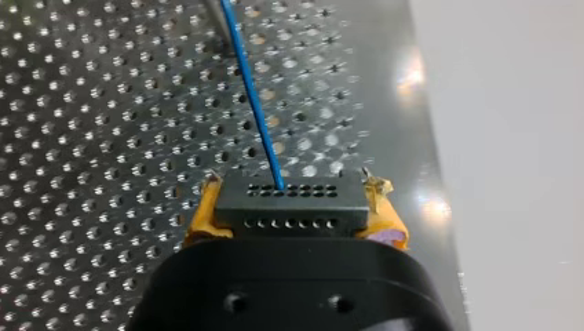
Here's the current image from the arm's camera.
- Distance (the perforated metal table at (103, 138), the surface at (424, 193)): 9 in.
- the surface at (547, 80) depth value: 12 in.
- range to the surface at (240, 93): 12 in.
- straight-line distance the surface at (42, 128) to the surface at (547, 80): 15 in.
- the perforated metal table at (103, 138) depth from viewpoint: 12 in.
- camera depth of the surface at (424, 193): 12 in.
